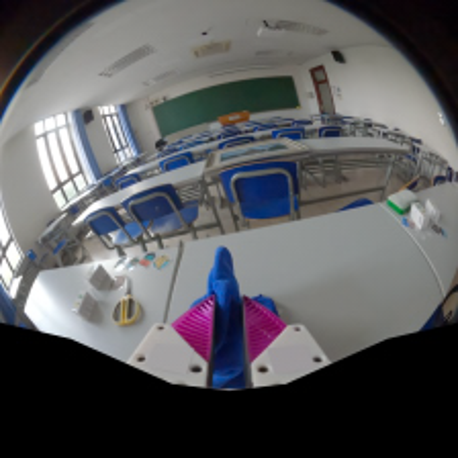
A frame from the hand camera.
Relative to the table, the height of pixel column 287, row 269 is 0.000 m.
